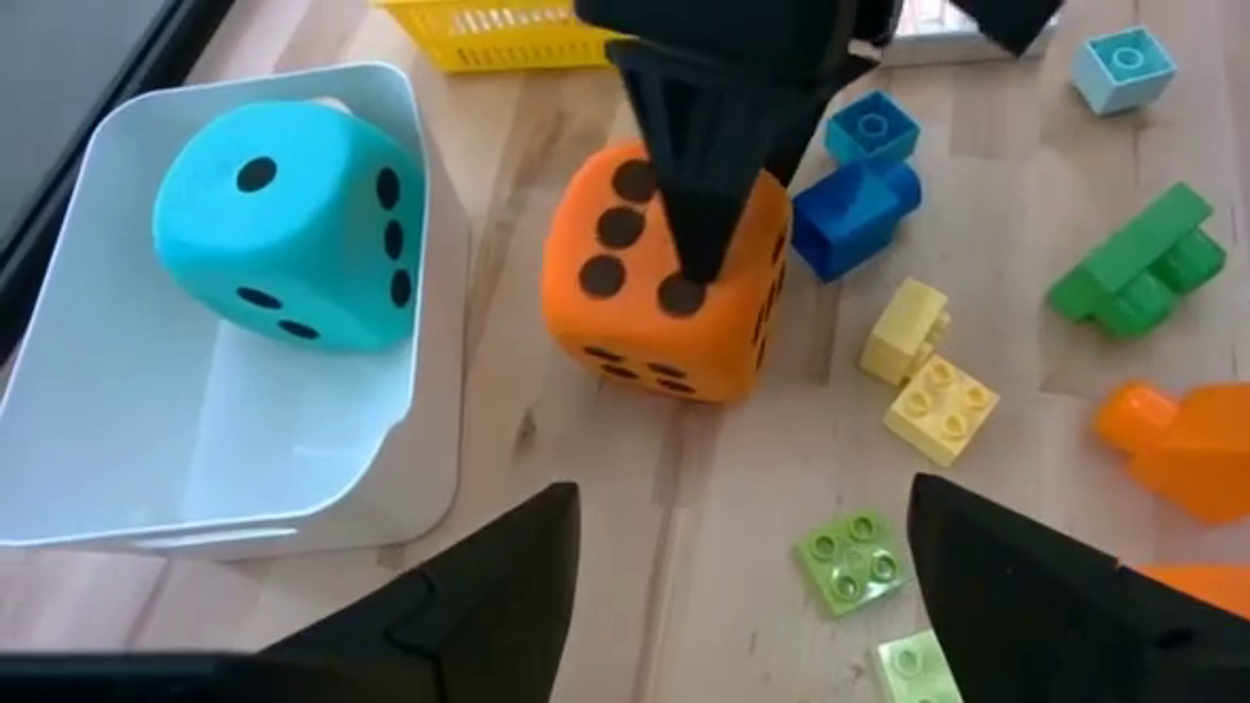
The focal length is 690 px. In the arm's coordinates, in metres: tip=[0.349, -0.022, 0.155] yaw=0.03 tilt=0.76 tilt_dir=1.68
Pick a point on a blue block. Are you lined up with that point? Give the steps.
Blue block: pixel (1123, 62)
Where the gripper would land if lowered straight down: (747, 613)
Gap right in the image ≈ 0.192 m
Gap up in the image ≈ 0.249 m
Image right, in the arm's axes = (cos(yaw), sin(yaw)) = (cos(0.03), sin(0.03)) = (1.000, 0.030)
Image up, in the arm's axes = (-sin(yaw), cos(yaw)) = (-0.030, 1.000)
Move = gap right × image right + gap up × image up = 0.192 × (1.000, 0.030) + 0.249 × (-0.030, 1.000) = (0.185, 0.255) m
Target = tip + move = (0.349, -0.022) + (0.185, 0.255) = (0.534, 0.233) m
Length of the move = √(0.185² + 0.255²) = 0.315 m
Lined up (within 0.02 m)? 0.315 ≥ 0.02, so no
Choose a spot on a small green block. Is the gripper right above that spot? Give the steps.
Small green block: pixel (850, 560)
Where the gripper would land if lowered straight down: (747, 613)
Gap right in the image ≈ 0.037 m
Gap up in the image ≈ 0.016 m
Image right, in the arm's axes = (cos(yaw), sin(yaw)) = (cos(0.03), sin(0.03)) = (1.000, 0.030)
Image up, in the arm's axes = (-sin(yaw), cos(yaw)) = (-0.030, 1.000)
Move = gap right × image right + gap up × image up = 0.037 × (1.000, 0.030) + 0.016 × (-0.030, 1.000) = (0.037, 0.017) m
Target = tip + move = (0.349, -0.022) + (0.037, 0.017) = (0.386, -0.005) m
Length of the move = √(0.037² + 0.017²) = 0.041 m
Lined up (within 0.02 m)? 0.041 ≥ 0.02, so no
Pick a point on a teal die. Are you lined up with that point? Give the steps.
Teal die: pixel (289, 200)
Where the gripper would land if lowered straight down: (747, 613)
Gap right in the image ≈ -0.167 m
Gap up in the image ≈ 0.142 m
Image right, in the arm's axes = (cos(yaw), sin(yaw)) = (cos(0.03), sin(0.03)) = (1.000, 0.030)
Image up, in the arm's axes = (-sin(yaw), cos(yaw)) = (-0.030, 1.000)
Move = gap right × image right + gap up × image up = -0.167 × (1.000, 0.030) + 0.142 × (-0.030, 1.000) = (-0.171, 0.137) m
Target = tip + move = (0.349, -0.022) + (-0.171, 0.137) = (0.178, 0.115) m
Length of the move = √((-0.171)² + 0.137²) = 0.219 m
Lined up (within 0.02 m)? 0.219 ≥ 0.02, so no
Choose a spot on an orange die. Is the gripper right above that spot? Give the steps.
Orange die: pixel (666, 331)
Where the gripper would land if lowered straight down: (747, 613)
Gap right in the image ≈ -0.024 m
Gap up in the image ≈ 0.087 m
Image right, in the arm's axes = (cos(yaw), sin(yaw)) = (cos(0.03), sin(0.03)) = (1.000, 0.030)
Image up, in the arm's axes = (-sin(yaw), cos(yaw)) = (-0.030, 1.000)
Move = gap right × image right + gap up × image up = -0.024 × (1.000, 0.030) + 0.087 × (-0.030, 1.000) = (-0.027, 0.086) m
Target = tip + move = (0.349, -0.022) + (-0.027, 0.086) = (0.322, 0.064) m
Length of the move = √((-0.027)² + 0.086²) = 0.090 m
Lined up (within 0.02 m)? 0.090 ≥ 0.02, so no
